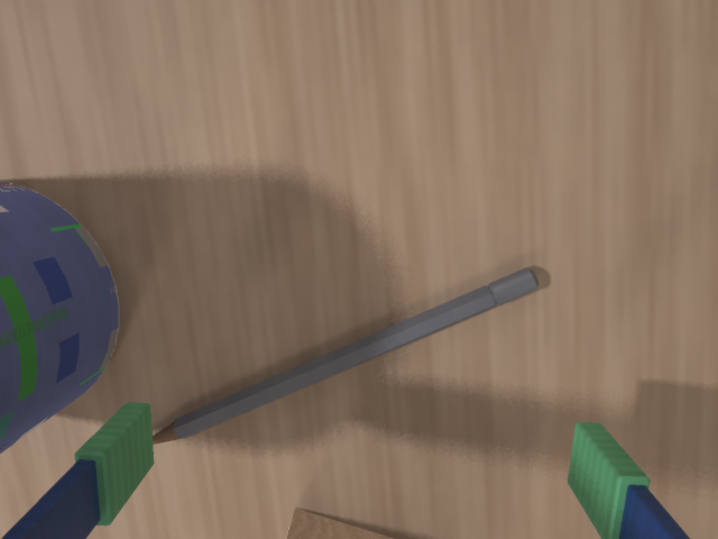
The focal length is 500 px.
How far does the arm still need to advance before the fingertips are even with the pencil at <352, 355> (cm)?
2.8 cm

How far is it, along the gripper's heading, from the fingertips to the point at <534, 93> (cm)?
3.4 cm

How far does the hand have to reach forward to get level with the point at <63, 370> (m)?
0.007 m

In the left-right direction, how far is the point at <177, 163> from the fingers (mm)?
54 mm left

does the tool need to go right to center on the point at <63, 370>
no

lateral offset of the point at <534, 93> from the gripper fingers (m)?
0.047 m right

